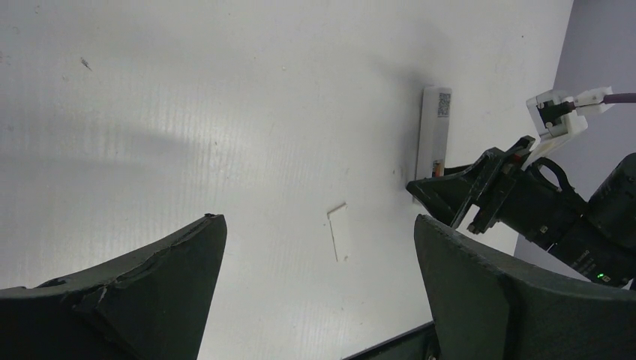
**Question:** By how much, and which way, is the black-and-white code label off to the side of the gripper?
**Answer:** 147 millimeters to the right

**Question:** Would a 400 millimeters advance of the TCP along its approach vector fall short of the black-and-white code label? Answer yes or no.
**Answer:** no

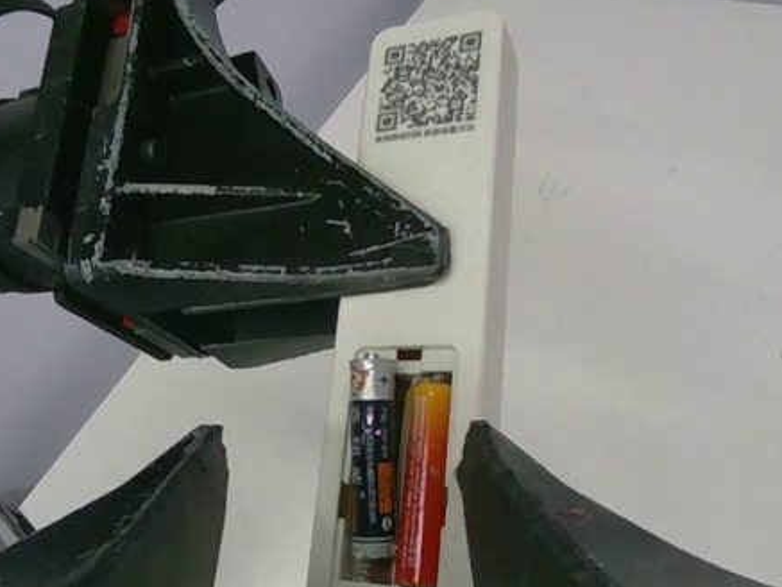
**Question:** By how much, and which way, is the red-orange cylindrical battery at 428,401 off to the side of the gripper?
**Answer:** 17 millimeters to the right

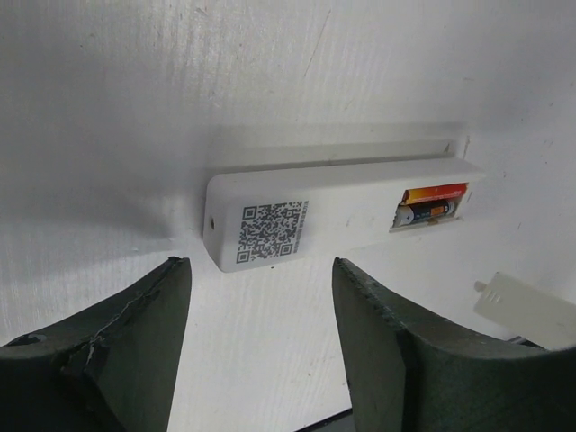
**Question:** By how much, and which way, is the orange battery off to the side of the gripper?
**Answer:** 95 millimeters to the right

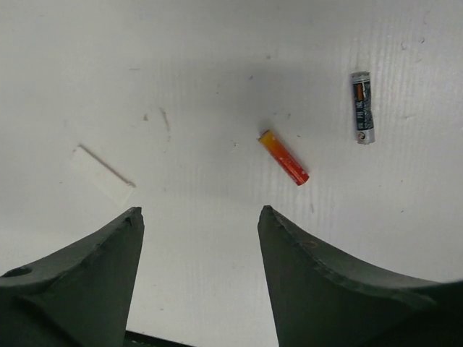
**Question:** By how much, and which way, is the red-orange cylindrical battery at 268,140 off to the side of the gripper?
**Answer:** 45 millimeters to the right

